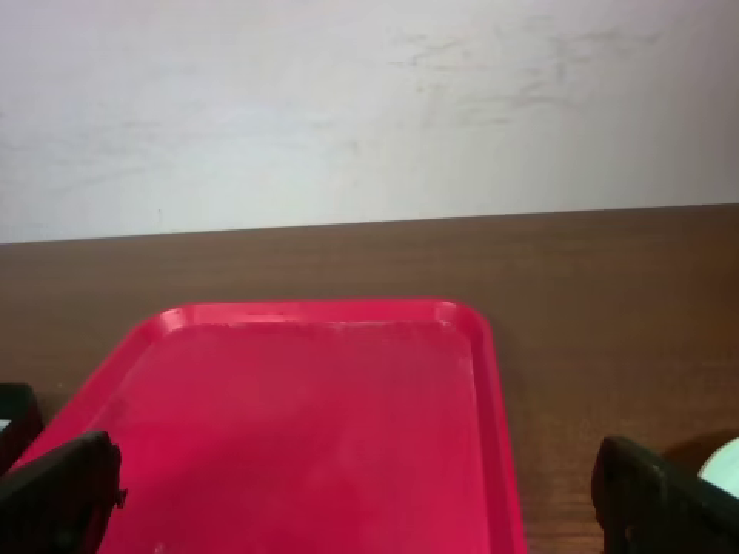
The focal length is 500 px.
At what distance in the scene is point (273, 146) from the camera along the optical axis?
1.964ft

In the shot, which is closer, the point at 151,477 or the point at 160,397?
the point at 151,477

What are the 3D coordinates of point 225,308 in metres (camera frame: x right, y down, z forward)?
(-0.132, 0.029, 0.453)

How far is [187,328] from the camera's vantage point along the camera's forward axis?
0.451 m

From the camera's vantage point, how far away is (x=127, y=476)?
308 millimetres

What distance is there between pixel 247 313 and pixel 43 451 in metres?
0.186

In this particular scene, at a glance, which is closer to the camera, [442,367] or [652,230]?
[442,367]

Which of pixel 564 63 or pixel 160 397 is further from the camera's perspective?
pixel 564 63

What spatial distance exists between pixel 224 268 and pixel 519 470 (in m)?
0.385

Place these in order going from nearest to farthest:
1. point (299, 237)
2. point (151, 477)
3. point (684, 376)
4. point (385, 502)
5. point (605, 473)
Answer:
point (605, 473)
point (385, 502)
point (151, 477)
point (684, 376)
point (299, 237)

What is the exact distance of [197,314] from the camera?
45.5 centimetres

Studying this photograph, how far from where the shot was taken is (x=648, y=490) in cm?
7.9

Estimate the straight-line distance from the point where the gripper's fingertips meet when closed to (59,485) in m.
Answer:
0.049

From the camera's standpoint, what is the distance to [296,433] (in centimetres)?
32.9

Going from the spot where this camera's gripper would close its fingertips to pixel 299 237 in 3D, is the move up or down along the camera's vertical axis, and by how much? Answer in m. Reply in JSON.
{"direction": "up", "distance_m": 0.083}

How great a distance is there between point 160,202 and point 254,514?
48.1cm

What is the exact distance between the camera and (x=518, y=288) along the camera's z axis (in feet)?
1.535

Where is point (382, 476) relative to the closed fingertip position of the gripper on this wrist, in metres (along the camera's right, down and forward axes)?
(0.011, 0.082, 0.198)

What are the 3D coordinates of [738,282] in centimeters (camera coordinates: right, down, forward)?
(32.2, 0.5, 44.4)

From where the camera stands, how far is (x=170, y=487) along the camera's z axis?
11.74 inches

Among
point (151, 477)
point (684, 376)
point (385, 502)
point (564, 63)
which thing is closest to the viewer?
point (385, 502)

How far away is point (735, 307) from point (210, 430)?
0.423m

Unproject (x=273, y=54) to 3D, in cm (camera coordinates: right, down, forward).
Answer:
(-10.7, -24.7, 54.8)

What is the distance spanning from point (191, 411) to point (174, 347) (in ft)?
0.292

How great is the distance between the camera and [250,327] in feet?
1.459

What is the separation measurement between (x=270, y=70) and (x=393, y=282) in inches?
11.00

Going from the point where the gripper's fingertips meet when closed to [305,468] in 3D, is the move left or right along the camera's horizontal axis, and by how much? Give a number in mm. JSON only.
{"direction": "left", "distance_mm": 36}
